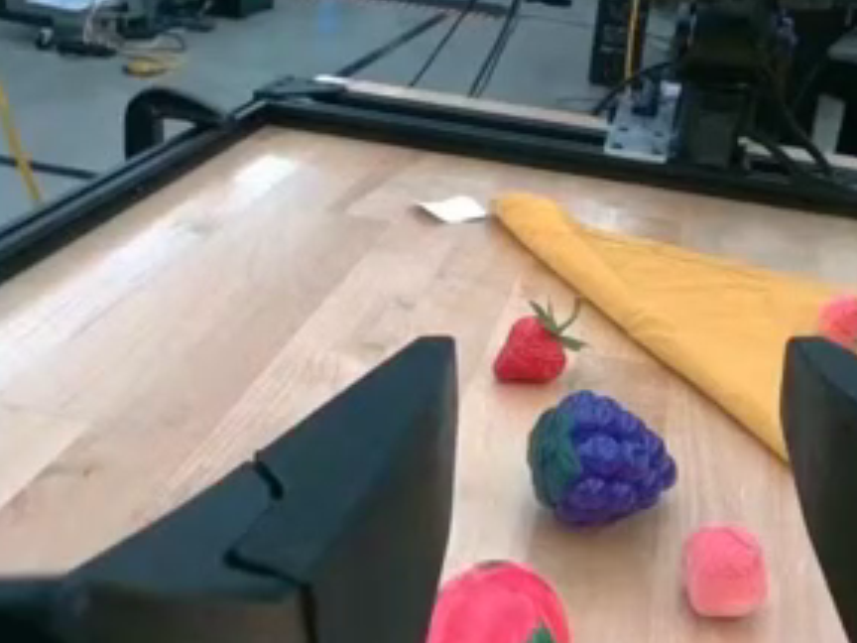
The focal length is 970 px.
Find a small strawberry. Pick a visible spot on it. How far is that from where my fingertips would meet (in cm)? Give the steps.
Where the fingertips would meet: pixel (629, 387), depth ≈ 11.0 cm
Small strawberry: pixel (528, 361), depth ≈ 46.2 cm
Ahead = object depth − fingertip depth = 46.2 − 11.0 = 35.2 cm
Right of the fingertips ≈ -1.6 cm
Down from the fingertips ≈ 4.9 cm
Distance = √(ahead² + right² + down²) = √(35.2² + (-1.6)² + 4.9²) = 35.6 cm
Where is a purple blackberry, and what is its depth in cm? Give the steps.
Pixel: (602, 465)
Edges: (543, 414), (640, 511)
Apparent size = √((640 − 543)² + (511 − 414)²) = 137 px
Actual size ≈ 5.1 cm
Distance = focal length × actual size ÷ apparent size = 970 × 5.1 ÷ 137 = 36.1 cm
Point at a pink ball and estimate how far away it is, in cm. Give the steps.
Pixel: (727, 584)
Edges: (726, 525), (726, 617)
Apparent size = 617 − 525 = 92 px
Actual size ≈ 3.1 cm
Distance = focal length × actual size ÷ apparent size = 970 × 3.1 ÷ 92 = 32.7 cm
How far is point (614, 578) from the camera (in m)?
0.35
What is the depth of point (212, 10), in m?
4.44
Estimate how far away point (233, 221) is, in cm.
60.6
